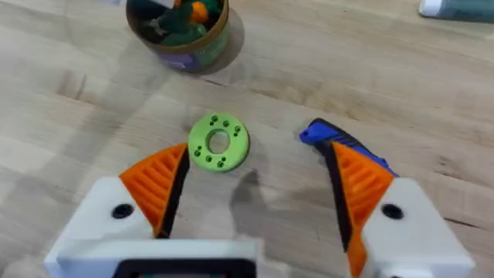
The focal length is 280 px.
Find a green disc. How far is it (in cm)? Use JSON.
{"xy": [217, 123], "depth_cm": 42.3}
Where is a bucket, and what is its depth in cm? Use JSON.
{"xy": [187, 57], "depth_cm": 39.5}
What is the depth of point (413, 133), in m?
0.417
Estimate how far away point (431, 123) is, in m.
0.418
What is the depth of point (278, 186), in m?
0.416
